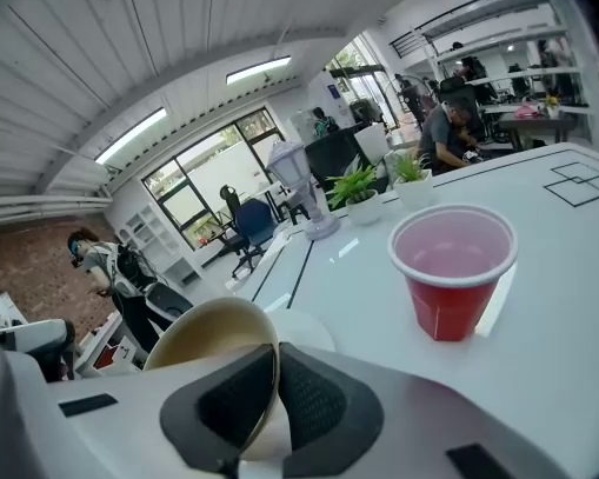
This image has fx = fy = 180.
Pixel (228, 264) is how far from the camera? approx. 3.2 meters
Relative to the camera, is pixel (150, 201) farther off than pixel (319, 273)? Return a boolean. true
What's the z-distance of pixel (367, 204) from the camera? approx. 0.3 meters
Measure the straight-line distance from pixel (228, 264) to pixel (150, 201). approx. 2.3 meters
